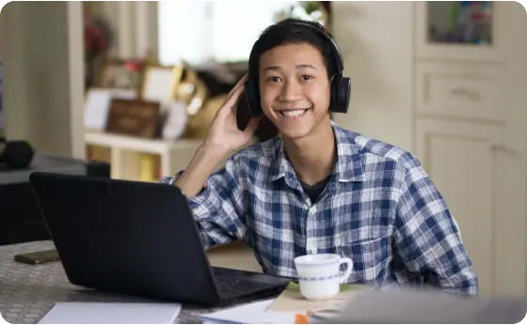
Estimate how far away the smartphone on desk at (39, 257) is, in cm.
310.7
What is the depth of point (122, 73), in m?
8.030
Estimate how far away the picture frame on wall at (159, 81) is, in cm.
746.4
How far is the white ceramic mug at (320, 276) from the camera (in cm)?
266.7
